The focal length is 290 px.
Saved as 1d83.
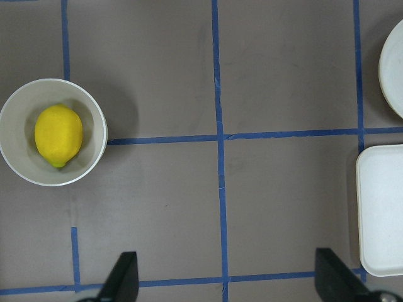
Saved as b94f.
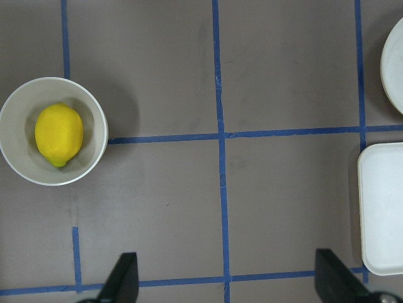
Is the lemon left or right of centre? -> left
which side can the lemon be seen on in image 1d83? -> left
